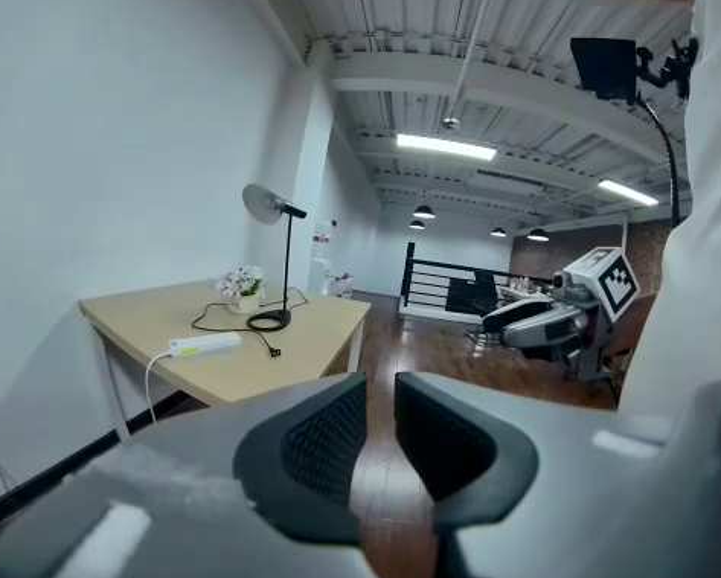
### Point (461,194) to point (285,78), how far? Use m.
3.75

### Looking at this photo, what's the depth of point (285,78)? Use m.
1.35

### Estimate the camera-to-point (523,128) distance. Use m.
2.07

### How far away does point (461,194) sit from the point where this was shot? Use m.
4.03

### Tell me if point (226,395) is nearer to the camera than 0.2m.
no

